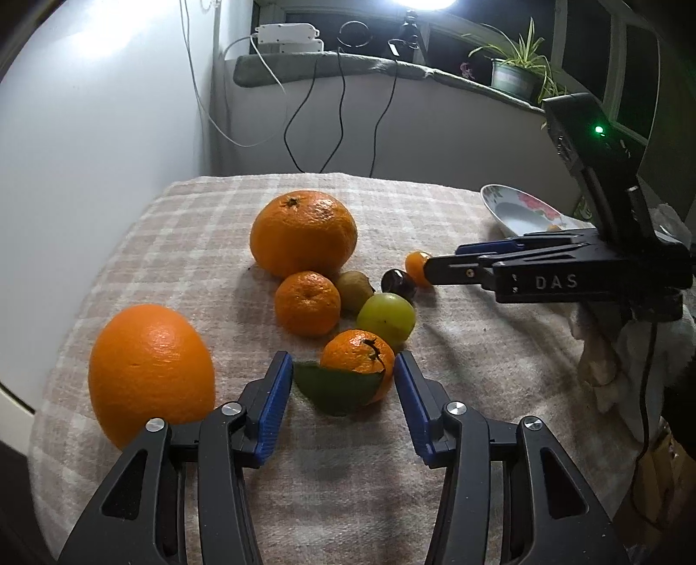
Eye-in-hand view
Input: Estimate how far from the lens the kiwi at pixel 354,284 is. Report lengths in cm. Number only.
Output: 16.3
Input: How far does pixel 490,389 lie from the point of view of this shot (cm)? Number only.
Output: 13.3
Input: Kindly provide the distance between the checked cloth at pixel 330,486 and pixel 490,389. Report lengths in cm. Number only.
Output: 10.4
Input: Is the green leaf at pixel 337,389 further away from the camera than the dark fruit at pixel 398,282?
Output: no
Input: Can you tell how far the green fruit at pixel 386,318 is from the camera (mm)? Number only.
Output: 140
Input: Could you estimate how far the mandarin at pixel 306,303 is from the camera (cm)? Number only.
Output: 14.0
